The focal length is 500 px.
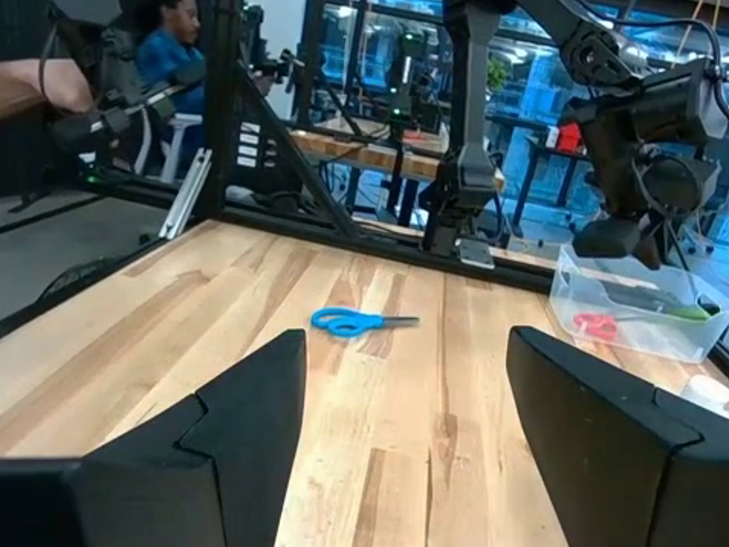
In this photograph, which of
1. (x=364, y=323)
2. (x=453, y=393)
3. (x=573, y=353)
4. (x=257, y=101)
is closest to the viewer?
(x=573, y=353)

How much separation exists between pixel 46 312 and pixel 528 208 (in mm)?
3700

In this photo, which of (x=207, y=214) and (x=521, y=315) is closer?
(x=521, y=315)

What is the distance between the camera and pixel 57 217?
281.8cm

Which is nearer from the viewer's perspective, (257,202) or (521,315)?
(521,315)

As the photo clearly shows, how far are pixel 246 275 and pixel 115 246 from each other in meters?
2.28

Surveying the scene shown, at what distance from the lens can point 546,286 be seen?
73.1 centimetres

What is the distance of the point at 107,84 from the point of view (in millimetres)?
502

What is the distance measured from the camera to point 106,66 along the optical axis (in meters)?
0.50

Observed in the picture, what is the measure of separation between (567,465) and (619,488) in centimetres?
1.4

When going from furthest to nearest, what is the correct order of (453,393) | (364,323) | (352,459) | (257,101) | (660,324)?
(257,101) > (660,324) > (364,323) > (453,393) > (352,459)

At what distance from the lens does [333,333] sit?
1.701ft

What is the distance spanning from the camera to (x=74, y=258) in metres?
2.37

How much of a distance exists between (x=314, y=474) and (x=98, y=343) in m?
0.23

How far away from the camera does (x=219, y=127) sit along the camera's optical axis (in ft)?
2.37

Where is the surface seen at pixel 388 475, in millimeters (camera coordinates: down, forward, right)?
(143, 353, 17)

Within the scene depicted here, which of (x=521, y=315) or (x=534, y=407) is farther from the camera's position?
(x=521, y=315)

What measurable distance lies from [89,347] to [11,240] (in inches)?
99.03

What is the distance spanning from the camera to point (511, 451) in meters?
0.40

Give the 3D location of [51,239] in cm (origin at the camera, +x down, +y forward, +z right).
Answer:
(-17.4, 254.1, -158.9)

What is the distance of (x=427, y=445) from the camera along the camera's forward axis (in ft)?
1.27

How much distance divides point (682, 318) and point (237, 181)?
0.63 metres

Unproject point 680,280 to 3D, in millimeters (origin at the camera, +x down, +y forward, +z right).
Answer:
(10, 706, 456)
